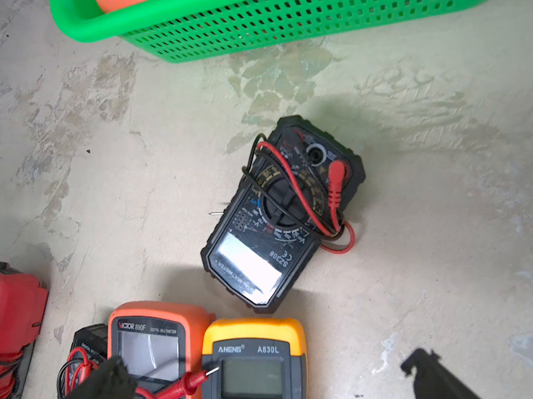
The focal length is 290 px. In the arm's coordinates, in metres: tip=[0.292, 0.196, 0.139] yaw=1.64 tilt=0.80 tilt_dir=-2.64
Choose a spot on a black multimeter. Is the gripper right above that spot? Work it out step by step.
Black multimeter: pixel (282, 215)
Going straight down, the gripper lands at: (341, 328)
Offset right in the image ≈ -0.027 m
Offset up in the image ≈ 0.068 m
Image right, in the arm's axes = (cos(yaw), sin(yaw)) = (cos(1.64), sin(1.64)) = (-0.069, 0.998)
Image up, in the arm's axes = (-sin(yaw), cos(yaw)) = (-0.998, -0.069)
Move = offset right × image right + offset up × image up = -0.027 × (-0.069, 0.998) + 0.068 × (-0.998, -0.069) = (-0.066, -0.032) m
Goal = tip + move = (0.292, 0.196) + (-0.066, -0.032) = (0.226, 0.164) m
Distance to move = √((-0.066)² + (-0.032)²) = 0.073 m
Lined up (within 0.02 m)? 0.073 ≥ 0.02, so no
